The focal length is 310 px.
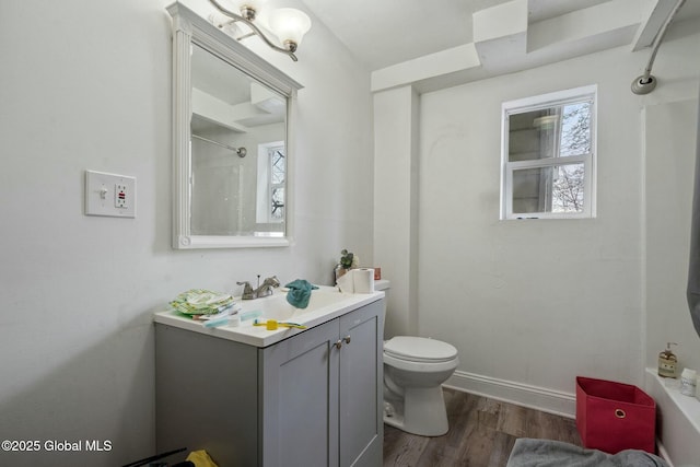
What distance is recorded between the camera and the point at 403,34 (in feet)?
6.63

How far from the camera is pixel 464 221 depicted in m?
2.31

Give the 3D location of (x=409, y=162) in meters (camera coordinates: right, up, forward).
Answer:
(0.45, 0.53, 2.36)

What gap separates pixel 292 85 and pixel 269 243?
829 millimetres

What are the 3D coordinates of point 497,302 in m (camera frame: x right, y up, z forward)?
(1.03, -0.48, 2.20)

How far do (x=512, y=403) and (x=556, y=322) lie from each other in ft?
2.05

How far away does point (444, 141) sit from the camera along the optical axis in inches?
94.1

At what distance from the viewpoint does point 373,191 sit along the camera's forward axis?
2.51 meters

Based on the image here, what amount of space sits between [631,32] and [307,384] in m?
2.45

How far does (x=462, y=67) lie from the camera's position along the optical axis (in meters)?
2.12

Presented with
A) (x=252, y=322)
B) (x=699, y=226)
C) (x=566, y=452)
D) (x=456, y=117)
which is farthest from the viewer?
(x=456, y=117)

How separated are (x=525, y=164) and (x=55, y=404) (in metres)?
2.62

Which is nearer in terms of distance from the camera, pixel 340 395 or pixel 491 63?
pixel 340 395

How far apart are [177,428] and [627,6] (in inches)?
112

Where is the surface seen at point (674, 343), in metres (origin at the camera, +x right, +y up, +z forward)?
(1.71, -0.58, 1.65)

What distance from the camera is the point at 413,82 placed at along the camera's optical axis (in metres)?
2.30

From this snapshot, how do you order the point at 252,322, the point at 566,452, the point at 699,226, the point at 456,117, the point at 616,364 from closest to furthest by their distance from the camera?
the point at 252,322, the point at 699,226, the point at 566,452, the point at 616,364, the point at 456,117

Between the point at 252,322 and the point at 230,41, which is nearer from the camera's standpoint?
the point at 252,322

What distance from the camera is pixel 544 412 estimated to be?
2002mm

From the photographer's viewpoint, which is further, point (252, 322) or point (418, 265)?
point (418, 265)

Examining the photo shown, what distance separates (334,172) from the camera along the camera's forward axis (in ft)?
6.68

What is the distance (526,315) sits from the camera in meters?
2.11

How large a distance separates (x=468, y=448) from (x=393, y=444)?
392 mm
